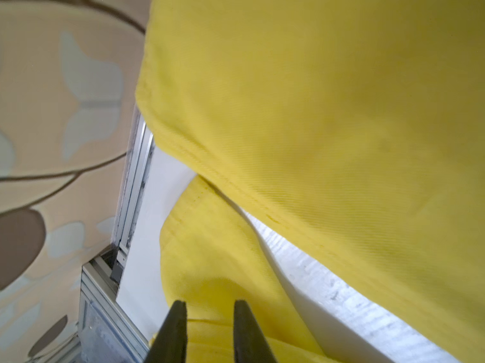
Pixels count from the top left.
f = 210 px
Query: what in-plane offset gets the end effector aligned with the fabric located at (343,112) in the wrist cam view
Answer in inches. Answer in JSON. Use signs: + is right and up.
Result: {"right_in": 2.5, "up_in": 2.9}
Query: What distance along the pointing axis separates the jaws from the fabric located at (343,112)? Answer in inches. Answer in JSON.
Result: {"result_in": 1.7}
